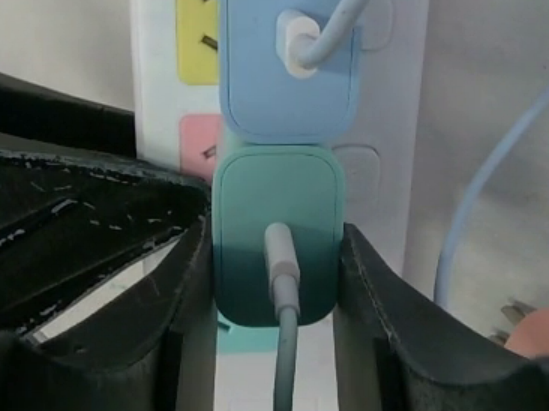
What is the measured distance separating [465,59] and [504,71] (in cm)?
1.2

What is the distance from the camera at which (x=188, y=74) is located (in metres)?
0.150

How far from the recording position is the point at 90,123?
0.182 metres

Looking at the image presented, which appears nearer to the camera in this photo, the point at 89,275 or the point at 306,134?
the point at 306,134

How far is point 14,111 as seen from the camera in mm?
174

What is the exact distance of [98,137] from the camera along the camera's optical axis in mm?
183

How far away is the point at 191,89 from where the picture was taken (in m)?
0.151

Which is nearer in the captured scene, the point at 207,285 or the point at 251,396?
the point at 207,285

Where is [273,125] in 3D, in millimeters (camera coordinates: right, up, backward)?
(0, 16, -114)

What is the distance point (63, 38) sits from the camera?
29.1 centimetres

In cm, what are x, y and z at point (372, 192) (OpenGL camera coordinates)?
(2.9, 0.4, -17.2)

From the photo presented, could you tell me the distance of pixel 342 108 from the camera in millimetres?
113

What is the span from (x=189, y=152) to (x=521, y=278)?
0.345 feet

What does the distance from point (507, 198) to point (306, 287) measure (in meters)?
0.079

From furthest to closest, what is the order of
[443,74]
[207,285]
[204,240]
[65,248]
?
[443,74]
[65,248]
[204,240]
[207,285]

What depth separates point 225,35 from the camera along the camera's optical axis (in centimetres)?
10.8

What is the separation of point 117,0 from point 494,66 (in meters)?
0.169

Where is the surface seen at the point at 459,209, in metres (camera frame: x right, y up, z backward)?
(0.057, -0.001, -0.180)

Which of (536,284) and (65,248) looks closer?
(65,248)

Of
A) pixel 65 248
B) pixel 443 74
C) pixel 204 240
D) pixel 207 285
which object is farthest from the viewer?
pixel 443 74

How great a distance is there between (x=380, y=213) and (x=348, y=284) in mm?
76

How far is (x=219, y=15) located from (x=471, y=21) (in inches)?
3.51

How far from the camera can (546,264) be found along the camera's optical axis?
17.2cm
